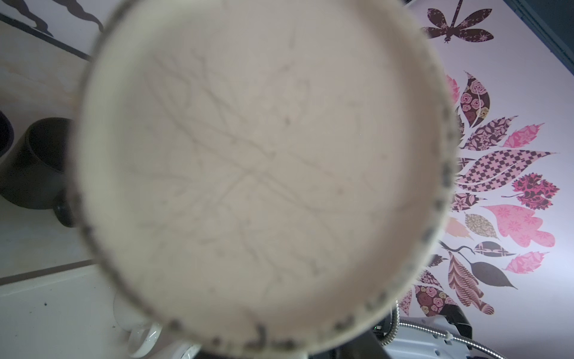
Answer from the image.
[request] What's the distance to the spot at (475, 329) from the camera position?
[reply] 53.5 cm
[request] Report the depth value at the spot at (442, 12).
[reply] 63.6 cm
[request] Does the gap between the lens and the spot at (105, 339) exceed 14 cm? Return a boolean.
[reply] true
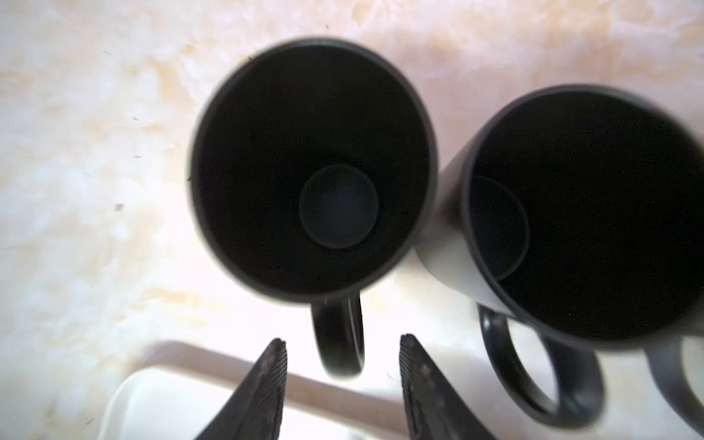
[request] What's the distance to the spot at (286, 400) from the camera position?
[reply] 16.4 cm
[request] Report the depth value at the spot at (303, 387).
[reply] 16.8 cm
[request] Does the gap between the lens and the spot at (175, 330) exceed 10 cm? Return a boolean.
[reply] true
